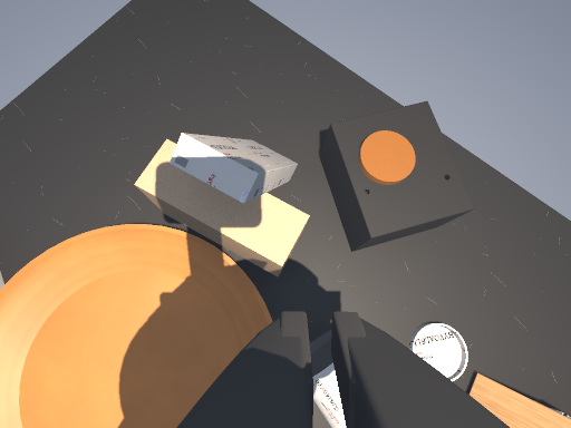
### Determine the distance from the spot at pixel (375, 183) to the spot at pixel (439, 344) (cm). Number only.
16.9

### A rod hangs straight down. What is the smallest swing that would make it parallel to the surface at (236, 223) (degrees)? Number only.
90

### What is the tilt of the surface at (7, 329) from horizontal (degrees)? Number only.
28

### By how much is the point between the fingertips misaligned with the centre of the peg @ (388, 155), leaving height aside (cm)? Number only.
15.9

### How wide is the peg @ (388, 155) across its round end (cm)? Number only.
4.8

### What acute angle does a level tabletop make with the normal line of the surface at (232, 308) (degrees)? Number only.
65

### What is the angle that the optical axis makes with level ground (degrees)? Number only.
74

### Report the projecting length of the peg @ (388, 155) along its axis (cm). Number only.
0.7

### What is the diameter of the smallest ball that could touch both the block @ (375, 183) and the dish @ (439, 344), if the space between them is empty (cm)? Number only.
8.6

